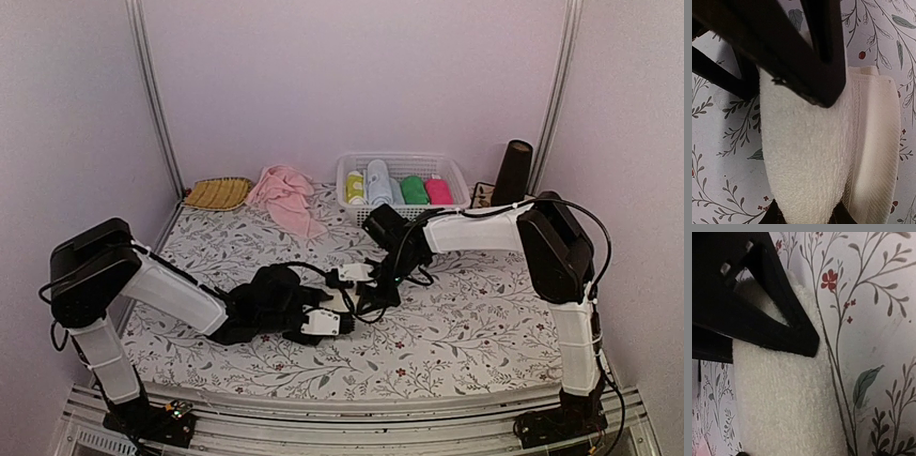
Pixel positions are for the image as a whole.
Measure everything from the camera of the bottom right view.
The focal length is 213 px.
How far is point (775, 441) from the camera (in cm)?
8.5
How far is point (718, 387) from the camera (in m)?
0.264
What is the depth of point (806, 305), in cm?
13.0
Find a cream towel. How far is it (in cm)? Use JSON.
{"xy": [789, 415], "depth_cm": 9.0}
